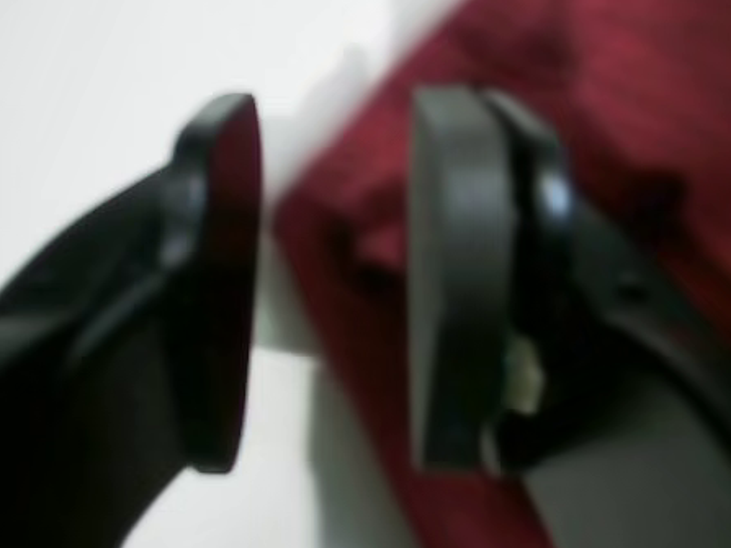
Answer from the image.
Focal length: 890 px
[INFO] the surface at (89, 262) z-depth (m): 0.089
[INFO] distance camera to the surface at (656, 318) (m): 0.081
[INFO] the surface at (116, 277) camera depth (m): 0.087
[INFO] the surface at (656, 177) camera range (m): 0.204
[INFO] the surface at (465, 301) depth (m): 0.092
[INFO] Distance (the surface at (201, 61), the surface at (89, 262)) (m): 0.172
